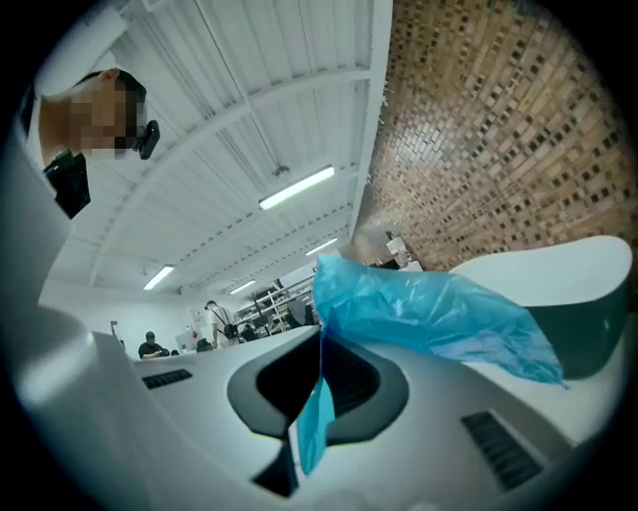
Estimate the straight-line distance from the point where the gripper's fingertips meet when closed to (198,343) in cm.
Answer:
441.7

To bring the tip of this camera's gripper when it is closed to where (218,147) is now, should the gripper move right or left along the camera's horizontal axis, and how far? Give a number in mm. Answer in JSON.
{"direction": "left", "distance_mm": 1135}

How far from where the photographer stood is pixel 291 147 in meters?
1.749

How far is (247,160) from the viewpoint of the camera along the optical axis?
64.32 inches

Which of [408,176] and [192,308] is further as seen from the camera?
[192,308]

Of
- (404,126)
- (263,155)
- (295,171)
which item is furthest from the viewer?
(295,171)

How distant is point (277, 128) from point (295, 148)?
396 millimetres

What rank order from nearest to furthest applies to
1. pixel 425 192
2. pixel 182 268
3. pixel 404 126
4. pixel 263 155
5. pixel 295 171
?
pixel 404 126 < pixel 425 192 < pixel 263 155 < pixel 295 171 < pixel 182 268

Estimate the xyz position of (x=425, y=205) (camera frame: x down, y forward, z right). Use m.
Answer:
(-0.542, 1.444, 1.181)

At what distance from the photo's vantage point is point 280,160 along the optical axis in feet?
6.125

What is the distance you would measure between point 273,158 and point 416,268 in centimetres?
252.8

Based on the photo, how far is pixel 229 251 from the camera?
10.851 ft

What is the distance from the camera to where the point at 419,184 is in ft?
4.495

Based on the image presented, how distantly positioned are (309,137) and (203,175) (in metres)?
1.451

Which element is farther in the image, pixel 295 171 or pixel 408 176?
pixel 295 171

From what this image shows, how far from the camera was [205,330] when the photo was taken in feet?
11.554

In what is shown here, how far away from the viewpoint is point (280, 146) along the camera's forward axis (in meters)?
1.664

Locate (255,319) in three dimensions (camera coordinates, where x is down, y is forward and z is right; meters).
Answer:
(2.304, 4.720, -2.227)

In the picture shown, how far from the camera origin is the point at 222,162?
4.861ft

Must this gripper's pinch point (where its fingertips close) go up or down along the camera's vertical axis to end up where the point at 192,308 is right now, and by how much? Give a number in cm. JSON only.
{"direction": "down", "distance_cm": 161.0}

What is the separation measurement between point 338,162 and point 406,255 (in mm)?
1886

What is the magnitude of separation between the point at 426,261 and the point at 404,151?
149.1 cm

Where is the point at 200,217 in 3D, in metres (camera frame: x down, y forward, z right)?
(-0.586, 2.016, -1.922)

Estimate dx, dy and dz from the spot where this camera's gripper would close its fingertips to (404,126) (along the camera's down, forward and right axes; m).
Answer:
(-1.295, 0.982, 0.829)

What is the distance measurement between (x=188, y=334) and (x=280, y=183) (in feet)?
13.513

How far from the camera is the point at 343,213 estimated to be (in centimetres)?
399.1
